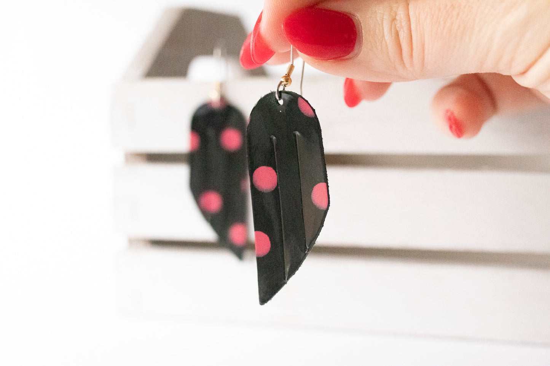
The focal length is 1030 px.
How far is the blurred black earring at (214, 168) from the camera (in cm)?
36.8
